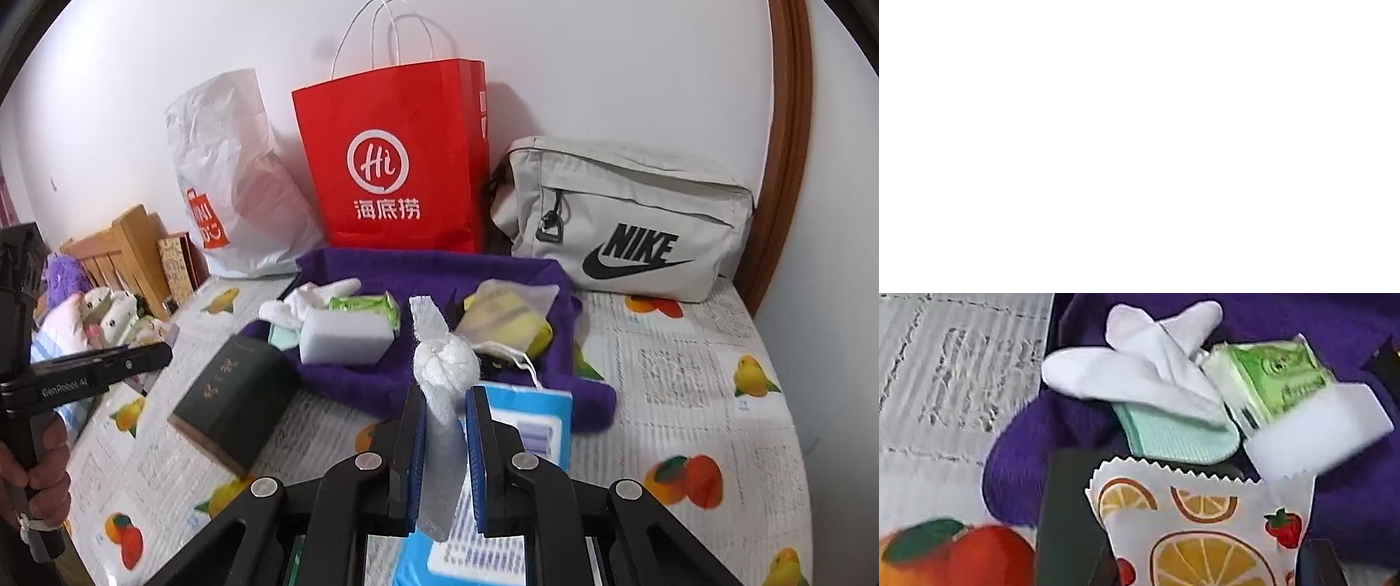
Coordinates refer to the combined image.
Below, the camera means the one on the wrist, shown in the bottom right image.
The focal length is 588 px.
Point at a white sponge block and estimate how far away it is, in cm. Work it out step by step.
Location: (1316, 437)
Opposite edges: (1298, 404), (1337, 466)
Size in pixels = √((1337 - 1298)² + (466 - 404)²) = 73 px
True size ≈ 3.1 cm
Depth = focal length × true size / size in pixels = 588 × 3.1 / 73 = 25.0 cm
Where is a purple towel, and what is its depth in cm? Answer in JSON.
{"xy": [1321, 318], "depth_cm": 41.7}
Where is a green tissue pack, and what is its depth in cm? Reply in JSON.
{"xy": [1273, 380], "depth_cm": 29.9}
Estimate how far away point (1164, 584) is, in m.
0.119
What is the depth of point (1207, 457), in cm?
25.4
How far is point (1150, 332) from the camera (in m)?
0.274
